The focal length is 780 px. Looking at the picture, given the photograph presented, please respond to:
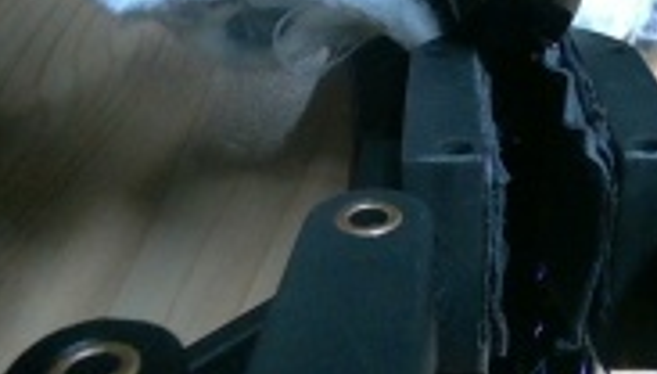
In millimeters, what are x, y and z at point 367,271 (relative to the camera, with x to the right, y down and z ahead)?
(4, 7, 66)

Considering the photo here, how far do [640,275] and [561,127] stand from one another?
17mm

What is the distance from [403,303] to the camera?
0.062m

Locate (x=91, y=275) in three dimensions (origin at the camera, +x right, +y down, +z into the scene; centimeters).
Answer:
(-4.0, 1.5, 14.5)

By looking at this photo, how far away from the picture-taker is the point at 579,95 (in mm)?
81

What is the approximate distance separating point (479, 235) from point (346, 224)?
14 millimetres

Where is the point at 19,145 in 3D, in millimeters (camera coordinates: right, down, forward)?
(-59, -9, 166)

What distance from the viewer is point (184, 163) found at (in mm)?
154

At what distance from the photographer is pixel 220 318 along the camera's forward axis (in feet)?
0.440

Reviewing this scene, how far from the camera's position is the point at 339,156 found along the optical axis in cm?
14.6

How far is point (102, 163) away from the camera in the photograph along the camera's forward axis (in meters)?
0.158

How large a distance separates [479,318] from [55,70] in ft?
0.416

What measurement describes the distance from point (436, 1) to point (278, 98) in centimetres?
6.9

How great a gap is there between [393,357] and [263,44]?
7.3 centimetres

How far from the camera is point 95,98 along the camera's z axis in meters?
0.169

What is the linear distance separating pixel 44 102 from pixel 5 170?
0.67 inches

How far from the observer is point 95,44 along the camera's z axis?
0.583 ft

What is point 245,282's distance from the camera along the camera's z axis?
0.137 m
